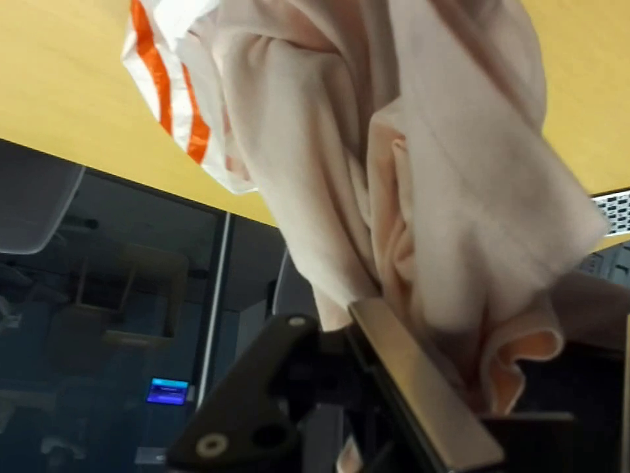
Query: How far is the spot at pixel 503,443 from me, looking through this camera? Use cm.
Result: 7.8 centimetres.
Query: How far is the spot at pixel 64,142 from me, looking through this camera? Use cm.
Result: 87.9 centimetres.
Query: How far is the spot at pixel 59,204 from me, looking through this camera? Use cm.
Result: 99.5 centimetres.
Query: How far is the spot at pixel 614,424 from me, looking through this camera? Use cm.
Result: 8.1 centimetres.
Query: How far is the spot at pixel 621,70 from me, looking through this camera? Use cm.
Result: 60.3 centimetres.
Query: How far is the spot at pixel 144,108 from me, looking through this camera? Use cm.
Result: 78.5 centimetres.
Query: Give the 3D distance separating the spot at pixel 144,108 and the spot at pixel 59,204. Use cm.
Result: 34.2 centimetres.
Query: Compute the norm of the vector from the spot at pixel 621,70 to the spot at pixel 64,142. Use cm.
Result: 88.0 centimetres.
